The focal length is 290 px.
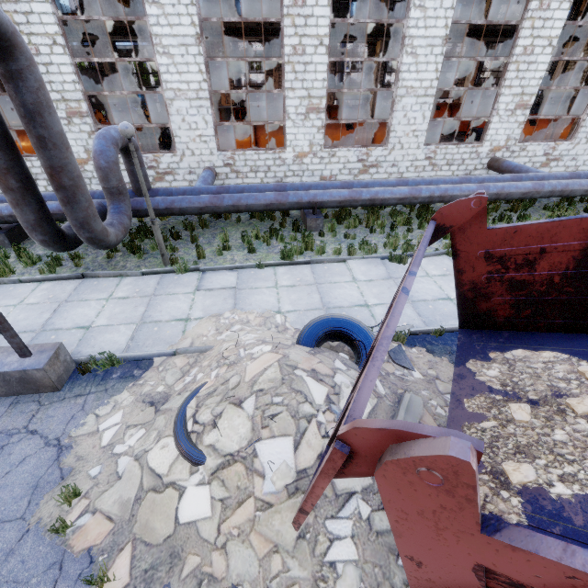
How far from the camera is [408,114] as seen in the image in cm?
1226

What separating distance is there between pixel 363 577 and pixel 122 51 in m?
63.0

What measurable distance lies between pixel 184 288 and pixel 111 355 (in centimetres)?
249

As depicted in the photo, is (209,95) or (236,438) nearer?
(236,438)

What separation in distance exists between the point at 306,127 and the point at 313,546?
13117mm

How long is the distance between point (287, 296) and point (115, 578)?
204 inches

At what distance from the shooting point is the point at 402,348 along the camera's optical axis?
5.53 meters

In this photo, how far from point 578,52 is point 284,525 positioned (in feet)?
137

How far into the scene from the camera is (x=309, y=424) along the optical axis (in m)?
3.41

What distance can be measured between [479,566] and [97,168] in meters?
9.46

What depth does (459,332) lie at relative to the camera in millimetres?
3912

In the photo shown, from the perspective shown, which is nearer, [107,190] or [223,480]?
[223,480]

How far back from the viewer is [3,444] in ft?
13.7

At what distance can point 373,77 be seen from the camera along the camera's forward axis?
26.4 metres

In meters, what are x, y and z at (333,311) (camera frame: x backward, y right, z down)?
(-6.52, 0.87, 0.40)

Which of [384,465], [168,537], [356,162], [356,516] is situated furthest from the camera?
[356,162]

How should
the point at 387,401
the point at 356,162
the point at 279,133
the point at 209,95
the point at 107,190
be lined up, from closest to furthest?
the point at 387,401, the point at 107,190, the point at 209,95, the point at 356,162, the point at 279,133

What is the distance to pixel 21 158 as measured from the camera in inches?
226

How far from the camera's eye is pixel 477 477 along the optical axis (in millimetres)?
955

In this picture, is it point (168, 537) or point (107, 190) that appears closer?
point (168, 537)

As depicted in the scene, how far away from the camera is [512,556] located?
3.38ft

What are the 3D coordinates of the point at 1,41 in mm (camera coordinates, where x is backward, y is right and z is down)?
(-4484, -4463, -3847)

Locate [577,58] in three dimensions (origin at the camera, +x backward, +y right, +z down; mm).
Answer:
(-11914, 11486, -9550)
